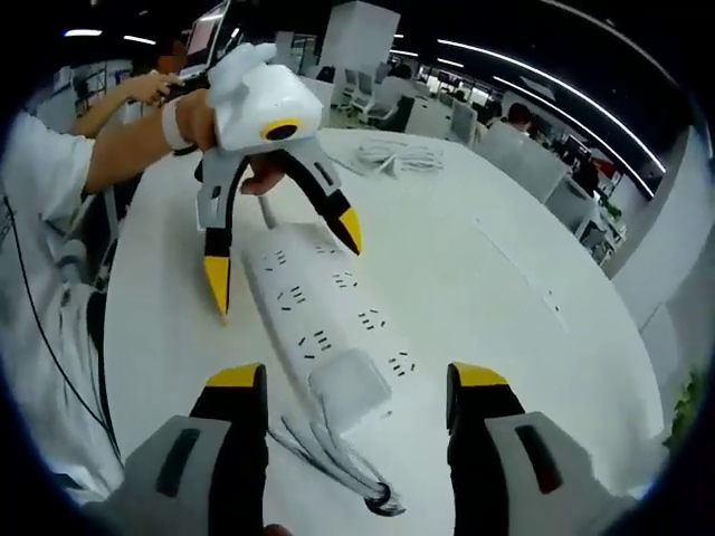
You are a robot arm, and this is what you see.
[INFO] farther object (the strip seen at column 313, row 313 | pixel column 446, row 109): pixel column 446, row 109
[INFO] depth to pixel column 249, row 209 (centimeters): 29.6
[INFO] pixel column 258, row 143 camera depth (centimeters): 13.8
